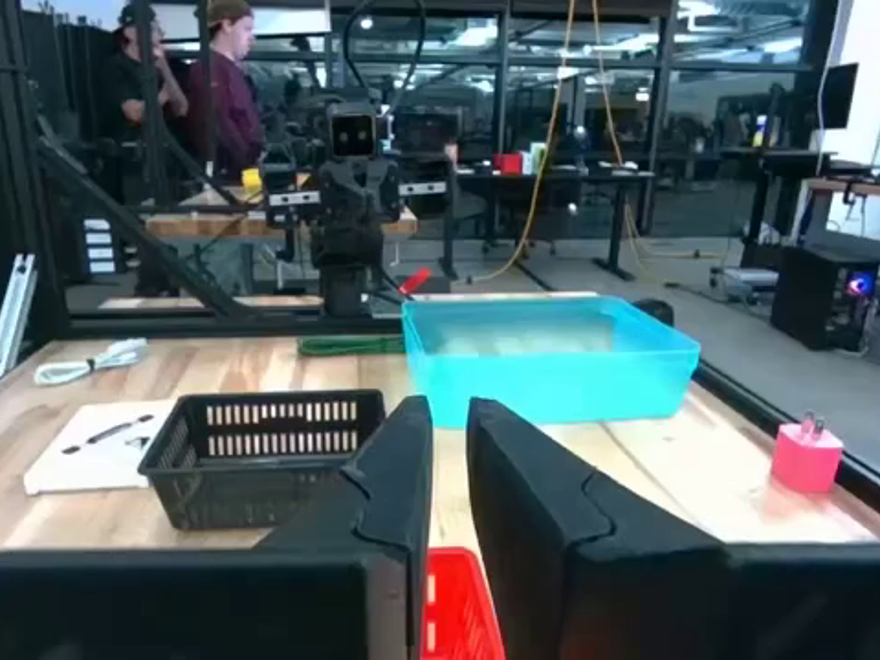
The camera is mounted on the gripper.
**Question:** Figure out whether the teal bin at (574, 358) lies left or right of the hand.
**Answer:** right

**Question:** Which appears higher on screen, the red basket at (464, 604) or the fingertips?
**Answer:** the fingertips

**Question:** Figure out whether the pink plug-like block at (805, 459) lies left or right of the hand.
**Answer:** right

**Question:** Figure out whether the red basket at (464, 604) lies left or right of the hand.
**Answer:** right

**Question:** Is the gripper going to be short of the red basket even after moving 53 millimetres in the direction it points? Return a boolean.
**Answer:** true

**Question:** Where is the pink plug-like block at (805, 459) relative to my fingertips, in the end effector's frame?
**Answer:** 282 millimetres to the right, then 184 millimetres down, then 271 millimetres forward

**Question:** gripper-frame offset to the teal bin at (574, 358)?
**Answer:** 139 millimetres to the right, then 150 millimetres down, then 376 millimetres forward

